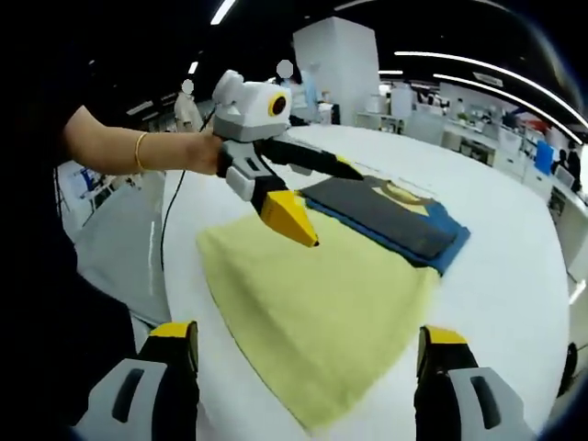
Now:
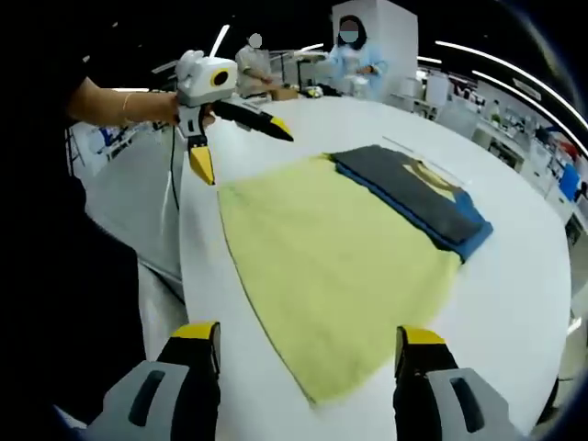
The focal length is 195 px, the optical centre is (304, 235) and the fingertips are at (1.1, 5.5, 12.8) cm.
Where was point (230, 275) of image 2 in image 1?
[214, 317]
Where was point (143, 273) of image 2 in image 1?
[137, 324]
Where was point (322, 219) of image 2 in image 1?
[297, 257]
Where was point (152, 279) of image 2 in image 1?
[146, 329]
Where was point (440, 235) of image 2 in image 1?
[415, 253]
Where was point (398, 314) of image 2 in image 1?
[380, 336]
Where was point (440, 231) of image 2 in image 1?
[415, 250]
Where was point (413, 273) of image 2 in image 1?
[391, 296]
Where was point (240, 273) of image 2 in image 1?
[224, 315]
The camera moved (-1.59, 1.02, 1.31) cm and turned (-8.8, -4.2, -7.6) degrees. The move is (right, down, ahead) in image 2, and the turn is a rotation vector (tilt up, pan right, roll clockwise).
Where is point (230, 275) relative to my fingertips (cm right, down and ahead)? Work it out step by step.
In image 1: (214, 317)
Lens distortion: too large to triangulate
Depth ~ 21.2 cm
Right of the camera ~ -8.6 cm
Down from the camera ~ 4.6 cm
From the fingertips = (right, down, depth) - fingertips = (-8.6, 4.6, 21.2) - (1.1, 5.5, 12.8) = (-9.7, -0.9, 8.4) cm
Between the fingers? no
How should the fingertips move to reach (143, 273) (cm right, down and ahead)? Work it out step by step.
In image 1: (137, 324)
Lens distortion: too large to triangulate
Depth ~ 17.6 cm
Right of the camera ~ -19.7 cm
Down from the camera ~ 4.6 cm
From the fingertips = (right, down, depth) - fingertips = (-19.7, 4.6, 17.6) - (1.1, 5.5, 12.8) = (-20.8, -0.9, 4.8) cm
Between the fingers? no
